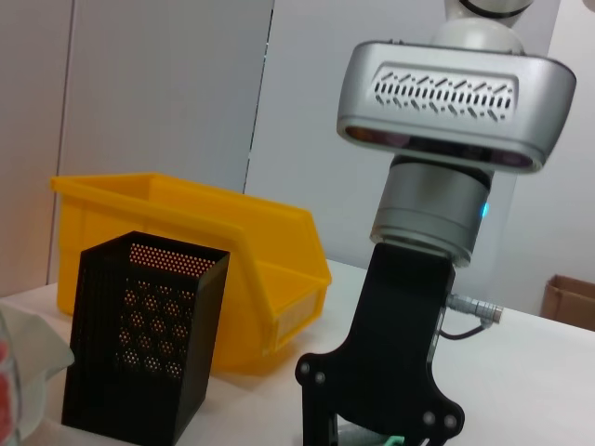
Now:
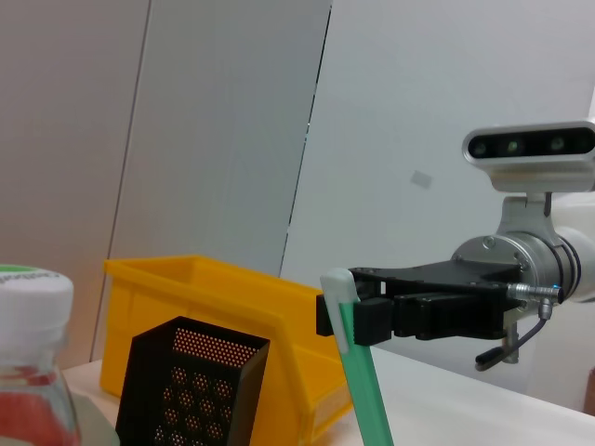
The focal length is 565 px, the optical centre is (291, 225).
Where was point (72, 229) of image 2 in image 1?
[13, 144]
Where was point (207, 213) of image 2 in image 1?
[163, 129]
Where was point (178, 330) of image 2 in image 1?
[133, 245]
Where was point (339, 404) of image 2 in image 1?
[304, 315]
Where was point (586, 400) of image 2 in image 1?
[541, 309]
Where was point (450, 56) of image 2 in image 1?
out of view
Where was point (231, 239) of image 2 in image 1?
[189, 157]
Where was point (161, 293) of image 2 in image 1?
[114, 209]
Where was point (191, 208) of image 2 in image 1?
[145, 123]
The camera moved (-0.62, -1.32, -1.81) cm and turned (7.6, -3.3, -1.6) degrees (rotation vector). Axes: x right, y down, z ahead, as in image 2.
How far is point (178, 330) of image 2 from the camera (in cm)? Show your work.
In image 1: (133, 245)
Lens distortion: small
Corrected for the turn = (133, 245) rotated by (-7.6, 3.3, 1.6) degrees = (164, 316)
Disparity in x = 164 - 178 = -14 px
Pixels from centre = 164 - 291 = -127 px
Depth = (focal length * move right - pixels from centre * move ahead) / disparity = (565 * (-0.62) - (-127) * (-1.81)) / (-14) = (-350.3 - 229.87) / (-14) = -580.17 / (-14) = 41.4 cm
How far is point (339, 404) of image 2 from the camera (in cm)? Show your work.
In image 1: (304, 315)
Lens distortion: small
Corrected for the turn = (304, 315) rotated by (-7.6, 3.3, 1.6) degrees = (334, 395)
Disparity in y = 395 - 404 = -9 px, too small to triangulate
Depth by eye: about 50.3 cm
